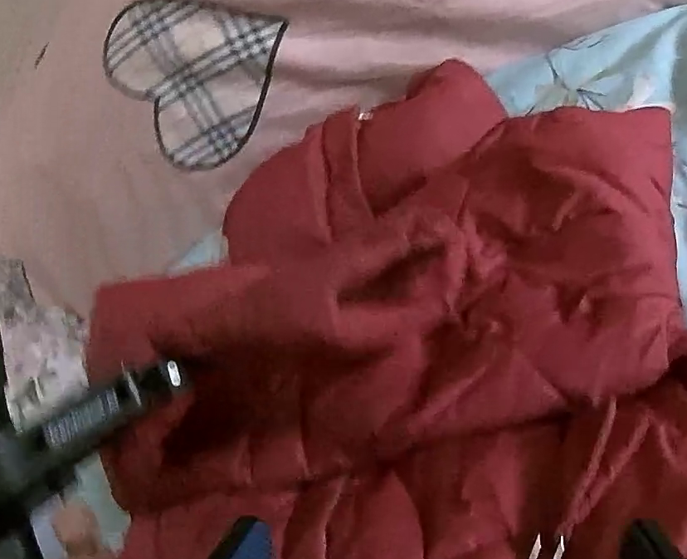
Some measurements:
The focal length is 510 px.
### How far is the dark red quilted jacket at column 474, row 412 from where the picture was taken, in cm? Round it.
Approximately 21cm.

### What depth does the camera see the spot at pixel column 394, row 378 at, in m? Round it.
Approximately 0.25m.

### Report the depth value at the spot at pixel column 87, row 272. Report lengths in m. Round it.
Approximately 0.70m.

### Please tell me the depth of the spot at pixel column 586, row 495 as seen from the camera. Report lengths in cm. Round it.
Approximately 16cm.

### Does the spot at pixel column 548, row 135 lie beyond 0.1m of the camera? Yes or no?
Yes.

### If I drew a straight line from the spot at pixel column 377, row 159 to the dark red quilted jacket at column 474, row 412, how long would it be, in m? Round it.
Approximately 0.23m.

